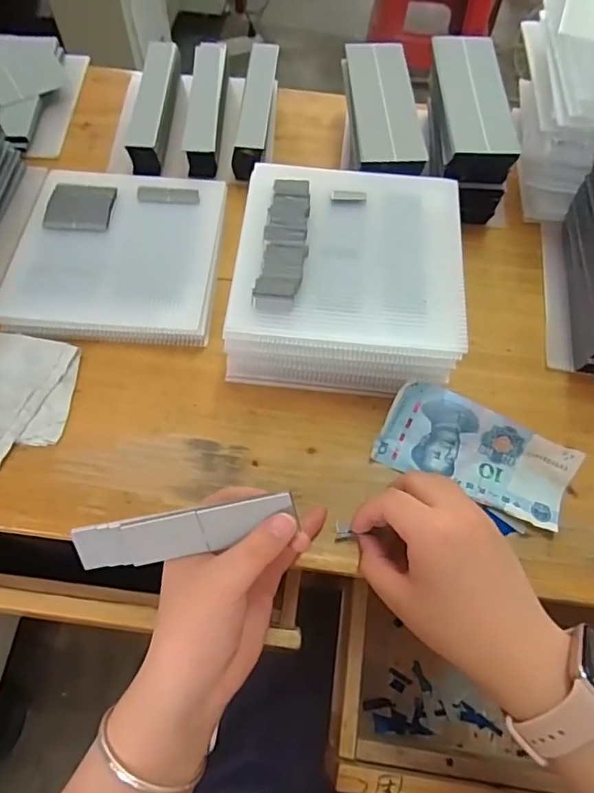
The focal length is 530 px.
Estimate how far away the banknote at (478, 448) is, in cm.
37.5
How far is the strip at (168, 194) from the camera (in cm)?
45.8
